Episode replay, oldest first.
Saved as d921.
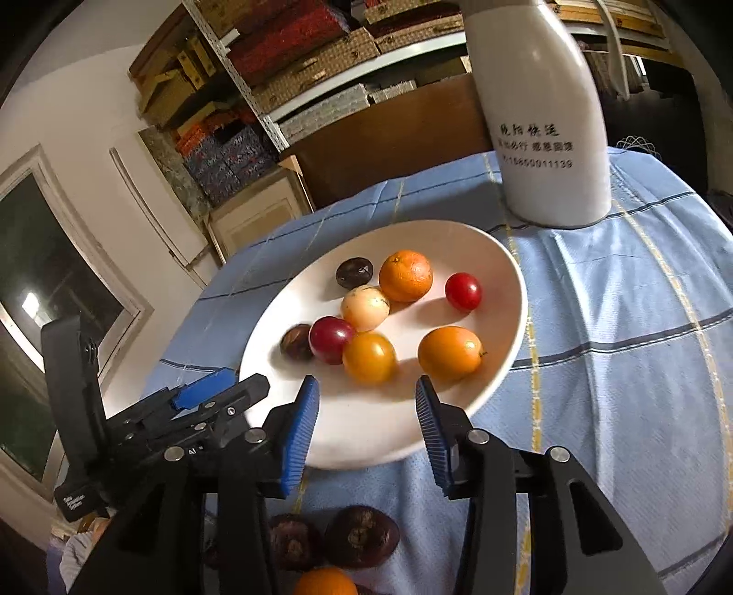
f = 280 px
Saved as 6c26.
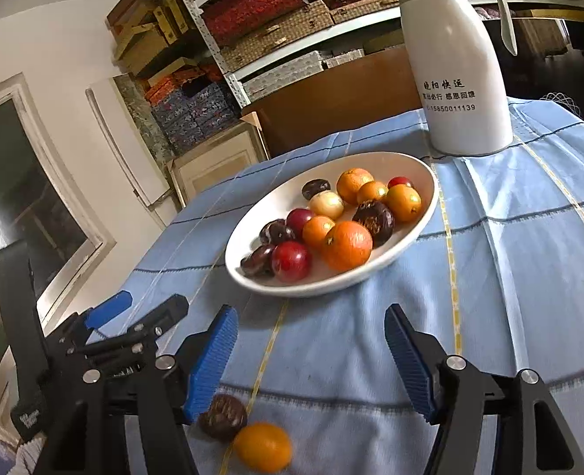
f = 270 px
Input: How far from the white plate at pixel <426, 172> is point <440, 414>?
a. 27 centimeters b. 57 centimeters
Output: a. 27 centimeters
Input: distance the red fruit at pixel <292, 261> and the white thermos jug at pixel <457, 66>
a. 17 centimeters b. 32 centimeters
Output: b. 32 centimeters
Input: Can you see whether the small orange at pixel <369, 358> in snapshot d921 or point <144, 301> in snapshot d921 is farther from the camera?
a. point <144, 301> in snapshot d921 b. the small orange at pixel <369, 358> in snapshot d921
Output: a. point <144, 301> in snapshot d921
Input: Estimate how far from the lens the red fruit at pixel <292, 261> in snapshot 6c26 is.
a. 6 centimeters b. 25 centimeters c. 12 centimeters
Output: b. 25 centimeters
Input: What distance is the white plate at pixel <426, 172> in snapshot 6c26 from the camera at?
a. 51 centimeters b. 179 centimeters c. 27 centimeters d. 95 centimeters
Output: c. 27 centimeters
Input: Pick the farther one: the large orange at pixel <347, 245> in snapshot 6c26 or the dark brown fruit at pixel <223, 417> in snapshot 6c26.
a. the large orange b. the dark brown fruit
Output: a. the large orange
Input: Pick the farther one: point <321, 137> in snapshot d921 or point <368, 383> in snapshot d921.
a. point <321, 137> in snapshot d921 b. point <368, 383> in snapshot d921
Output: a. point <321, 137> in snapshot d921
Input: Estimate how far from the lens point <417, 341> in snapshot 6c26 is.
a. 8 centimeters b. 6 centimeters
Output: a. 8 centimeters
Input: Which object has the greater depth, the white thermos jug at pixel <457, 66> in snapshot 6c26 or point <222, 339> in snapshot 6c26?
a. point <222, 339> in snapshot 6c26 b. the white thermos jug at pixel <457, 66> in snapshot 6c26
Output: b. the white thermos jug at pixel <457, 66> in snapshot 6c26
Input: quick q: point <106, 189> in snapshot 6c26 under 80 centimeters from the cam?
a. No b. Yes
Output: a. No
